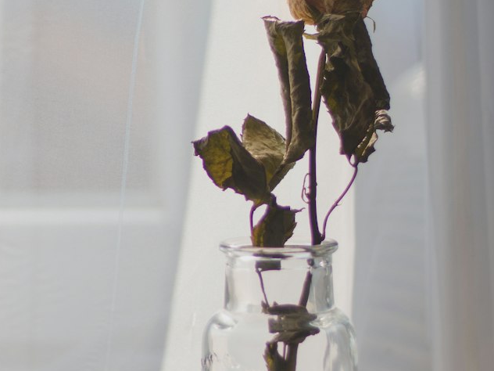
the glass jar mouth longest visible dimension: 5.5 centimetres
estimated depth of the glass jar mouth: 76.2 centimetres
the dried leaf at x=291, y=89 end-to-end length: 6.9 centimetres
